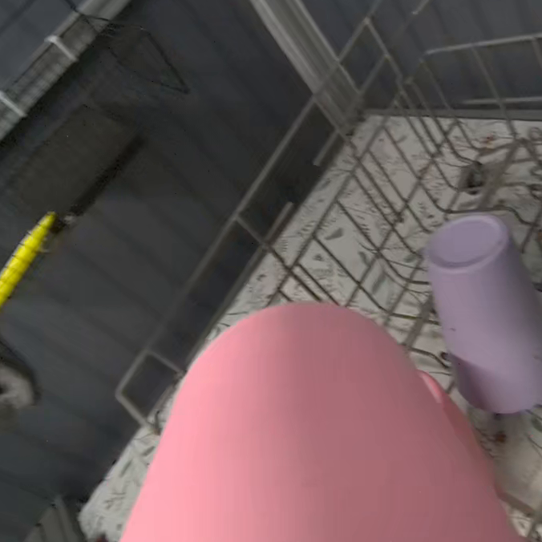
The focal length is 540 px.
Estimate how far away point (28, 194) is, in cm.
60.4
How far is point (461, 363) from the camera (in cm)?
39.6
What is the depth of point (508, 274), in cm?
35.1
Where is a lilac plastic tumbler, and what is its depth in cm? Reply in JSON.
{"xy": [483, 289], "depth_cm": 34.8}
